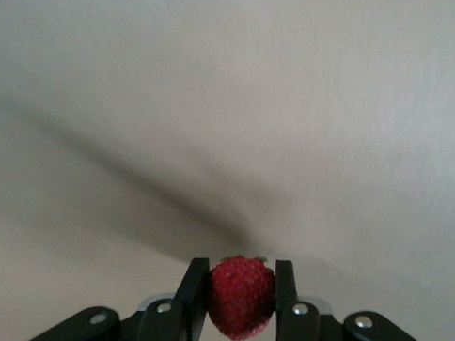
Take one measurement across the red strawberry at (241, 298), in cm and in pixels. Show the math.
Actual span ≈ 3.2 cm
Endpoints: (241, 255), (241, 340)
Span in pixels = 340 − 255 = 85 px
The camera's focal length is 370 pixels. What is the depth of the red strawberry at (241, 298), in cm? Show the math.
Depth = focal length × actual span ÷ span in pixels = 370 × 3.2 ÷ 85 = 13.9 cm
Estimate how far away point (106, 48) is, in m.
0.157
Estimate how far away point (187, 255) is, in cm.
18.2
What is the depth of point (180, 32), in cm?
15.6
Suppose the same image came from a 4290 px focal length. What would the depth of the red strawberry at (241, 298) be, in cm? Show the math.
Depth = focal length × actual span ÷ span in pixels = 4290 × 3.2 ÷ 85 = 161.5 cm
